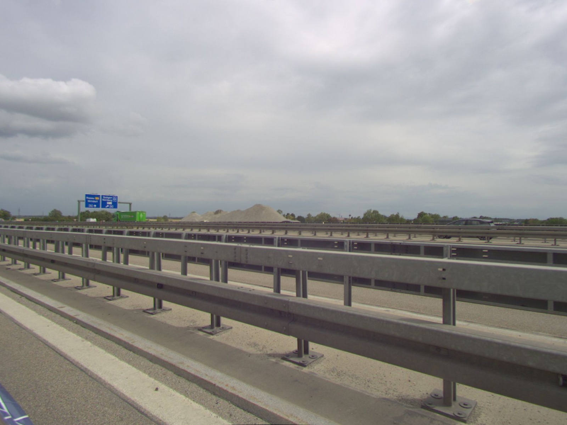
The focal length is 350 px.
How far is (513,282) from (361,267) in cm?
381

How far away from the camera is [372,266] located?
10.9m

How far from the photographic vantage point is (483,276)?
8853mm

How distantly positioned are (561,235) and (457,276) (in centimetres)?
1084

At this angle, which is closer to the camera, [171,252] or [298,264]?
[298,264]

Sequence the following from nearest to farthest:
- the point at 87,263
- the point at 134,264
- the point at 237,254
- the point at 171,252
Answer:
the point at 87,263 < the point at 134,264 < the point at 237,254 < the point at 171,252

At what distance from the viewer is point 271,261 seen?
12.2 meters

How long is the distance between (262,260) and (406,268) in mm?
4836

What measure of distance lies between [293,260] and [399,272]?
412 centimetres

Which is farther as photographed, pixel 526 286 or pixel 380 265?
pixel 380 265

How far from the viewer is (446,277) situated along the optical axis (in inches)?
349

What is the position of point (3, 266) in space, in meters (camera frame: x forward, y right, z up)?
(10.37, -8.42, -1.58)

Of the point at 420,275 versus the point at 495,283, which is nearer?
the point at 495,283

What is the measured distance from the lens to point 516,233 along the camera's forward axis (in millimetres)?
17288

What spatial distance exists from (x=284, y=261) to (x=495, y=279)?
6.29 m

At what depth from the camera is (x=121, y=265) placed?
10832mm

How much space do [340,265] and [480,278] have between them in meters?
3.94

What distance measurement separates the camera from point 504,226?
19908 millimetres

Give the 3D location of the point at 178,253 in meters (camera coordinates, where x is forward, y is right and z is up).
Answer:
(15.68, -4.70, -1.78)

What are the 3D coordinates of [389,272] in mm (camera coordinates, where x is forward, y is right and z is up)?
(9602, 2836, -1580)

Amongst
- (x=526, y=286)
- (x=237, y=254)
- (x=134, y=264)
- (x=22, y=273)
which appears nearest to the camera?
(x=526, y=286)

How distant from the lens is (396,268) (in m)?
10.3

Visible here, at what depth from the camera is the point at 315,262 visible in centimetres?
1196
